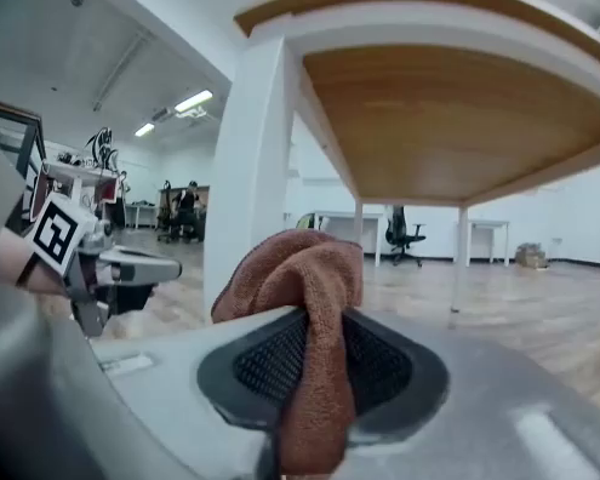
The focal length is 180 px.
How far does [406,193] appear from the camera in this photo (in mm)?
879

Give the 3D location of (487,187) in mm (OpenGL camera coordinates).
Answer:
(835, 213, -542)

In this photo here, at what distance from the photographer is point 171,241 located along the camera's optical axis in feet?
10.784

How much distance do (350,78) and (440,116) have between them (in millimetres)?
195

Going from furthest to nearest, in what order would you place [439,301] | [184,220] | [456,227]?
[184,220] → [456,227] → [439,301]

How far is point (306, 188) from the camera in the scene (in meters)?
3.562

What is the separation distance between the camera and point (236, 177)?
13.9cm

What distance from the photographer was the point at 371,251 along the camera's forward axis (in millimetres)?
3130

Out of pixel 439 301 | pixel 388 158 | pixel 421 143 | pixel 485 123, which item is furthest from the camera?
pixel 439 301

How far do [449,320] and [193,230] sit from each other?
431.3 centimetres

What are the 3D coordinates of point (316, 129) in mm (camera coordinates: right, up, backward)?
(27, 200, -293)

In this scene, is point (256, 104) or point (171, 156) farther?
point (171, 156)

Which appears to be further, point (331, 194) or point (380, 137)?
point (331, 194)

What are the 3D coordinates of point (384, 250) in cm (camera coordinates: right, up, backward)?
(146.9, -20.6, -298.4)

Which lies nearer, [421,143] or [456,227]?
[421,143]

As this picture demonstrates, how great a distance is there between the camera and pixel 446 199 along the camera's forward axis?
2.911 ft

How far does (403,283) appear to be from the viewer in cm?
159.5

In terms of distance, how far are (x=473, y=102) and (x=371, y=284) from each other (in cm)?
161.2

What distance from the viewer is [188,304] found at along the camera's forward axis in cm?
99.8

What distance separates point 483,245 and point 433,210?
44.07 inches

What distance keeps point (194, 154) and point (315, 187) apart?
3.925 meters

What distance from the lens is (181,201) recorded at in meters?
3.294

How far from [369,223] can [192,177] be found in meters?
4.921
